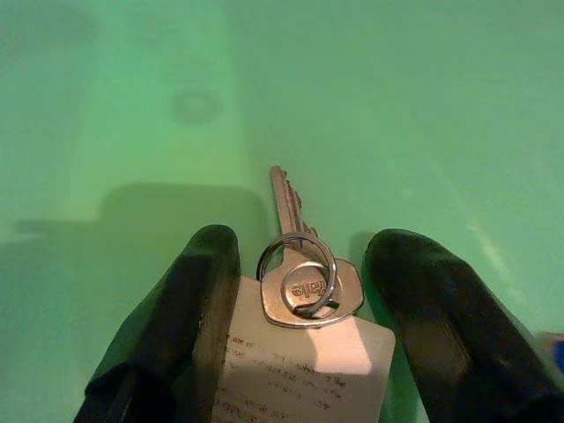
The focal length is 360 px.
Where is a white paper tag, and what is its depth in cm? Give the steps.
Position in the image: (326, 374)
Edge pixels: (228, 349), (385, 384)
Size in the image = sqrt((385 - 228)**2 + (384 - 349)**2) = 161 px
Physical size ~ 3.9 cm
Distance from the camera = focal length * physical size / size in the image = 360 * 3.9 / 161 = 8.7 cm
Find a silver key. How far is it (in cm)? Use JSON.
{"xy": [293, 286], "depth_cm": 9.5}
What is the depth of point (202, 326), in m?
0.066
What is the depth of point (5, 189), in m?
0.112
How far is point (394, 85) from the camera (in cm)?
14.4
